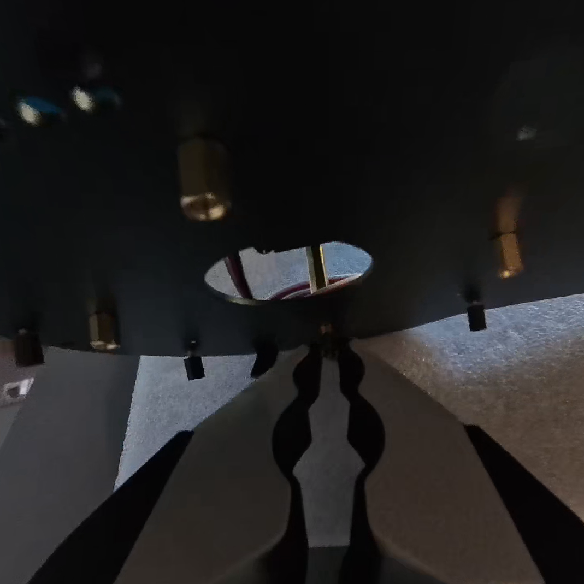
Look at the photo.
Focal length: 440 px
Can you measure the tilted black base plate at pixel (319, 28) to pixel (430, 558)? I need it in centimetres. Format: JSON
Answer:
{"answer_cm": 6.9}
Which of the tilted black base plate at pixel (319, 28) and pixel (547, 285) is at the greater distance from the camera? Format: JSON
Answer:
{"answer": "pixel (547, 285)"}
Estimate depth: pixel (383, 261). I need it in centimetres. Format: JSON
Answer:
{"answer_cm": 9.9}
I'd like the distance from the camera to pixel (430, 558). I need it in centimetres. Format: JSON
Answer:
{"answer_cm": 5.9}
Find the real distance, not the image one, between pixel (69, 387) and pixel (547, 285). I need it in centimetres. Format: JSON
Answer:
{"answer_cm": 21.2}
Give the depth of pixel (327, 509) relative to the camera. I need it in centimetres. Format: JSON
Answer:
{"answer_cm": 13.8}
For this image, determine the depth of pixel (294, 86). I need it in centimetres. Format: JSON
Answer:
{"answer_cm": 5.5}
